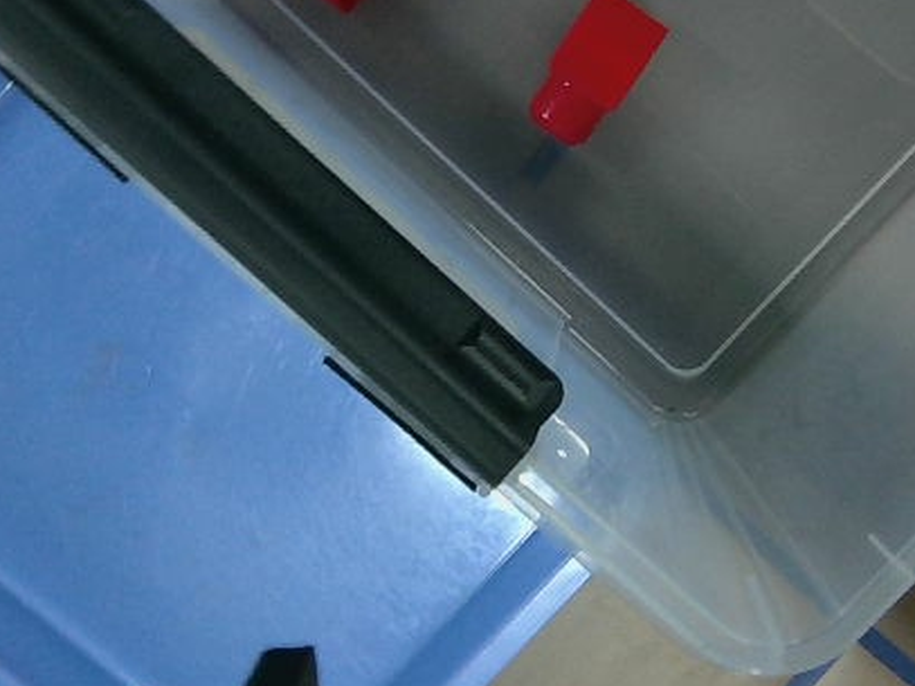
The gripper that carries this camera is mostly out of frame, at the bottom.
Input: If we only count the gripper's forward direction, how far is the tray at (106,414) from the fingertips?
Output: Close to 275 millimetres.
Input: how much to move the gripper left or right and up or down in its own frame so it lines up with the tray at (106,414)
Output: To line the gripper up with the tray at (106,414) in its own frame, it should move 203 millimetres left and 27 millimetres down.
